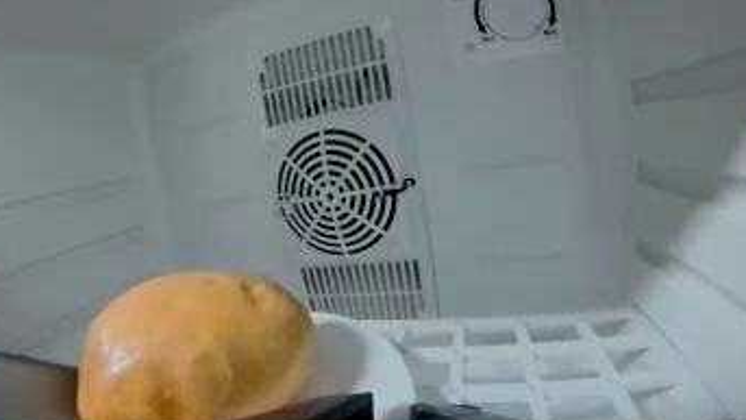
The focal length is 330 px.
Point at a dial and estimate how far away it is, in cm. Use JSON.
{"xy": [514, 7], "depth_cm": 15.4}
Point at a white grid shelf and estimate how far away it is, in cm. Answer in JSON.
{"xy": [542, 349], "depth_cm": 15.3}
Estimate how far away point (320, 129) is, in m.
0.19
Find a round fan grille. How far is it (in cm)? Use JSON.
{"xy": [338, 190], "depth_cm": 19.4}
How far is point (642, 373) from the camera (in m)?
0.12
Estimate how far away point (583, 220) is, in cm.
17.9
